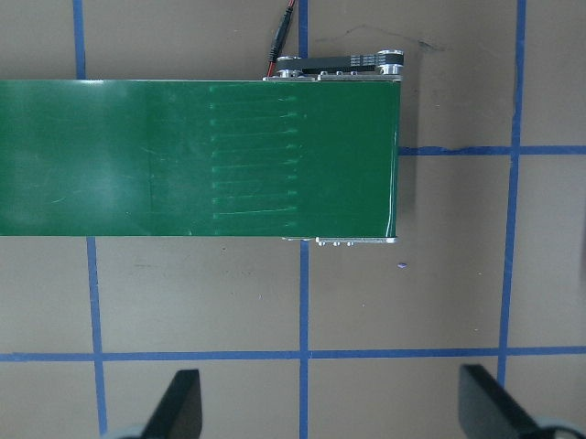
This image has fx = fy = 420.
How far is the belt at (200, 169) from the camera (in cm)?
39.8
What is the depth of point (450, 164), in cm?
47.9
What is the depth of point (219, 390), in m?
0.51
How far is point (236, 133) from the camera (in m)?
0.40
